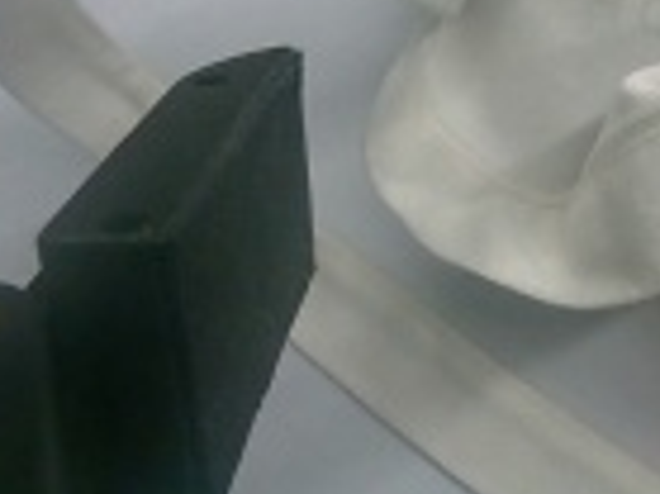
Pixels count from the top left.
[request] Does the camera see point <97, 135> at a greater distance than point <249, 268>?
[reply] yes
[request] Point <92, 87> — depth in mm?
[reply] 234 mm
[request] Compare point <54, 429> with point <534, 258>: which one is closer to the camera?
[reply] point <54, 429>
